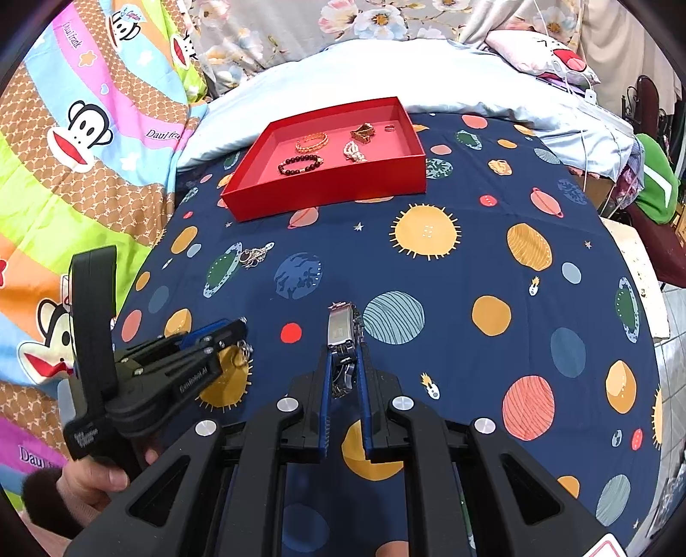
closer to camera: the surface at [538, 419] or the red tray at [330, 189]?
The surface at [538, 419].
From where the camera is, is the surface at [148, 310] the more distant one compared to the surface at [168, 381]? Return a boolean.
True
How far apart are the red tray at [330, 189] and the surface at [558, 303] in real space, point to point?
25.6 cm.
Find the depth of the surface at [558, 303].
17.5 cm.
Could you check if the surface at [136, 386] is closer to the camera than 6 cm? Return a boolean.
False
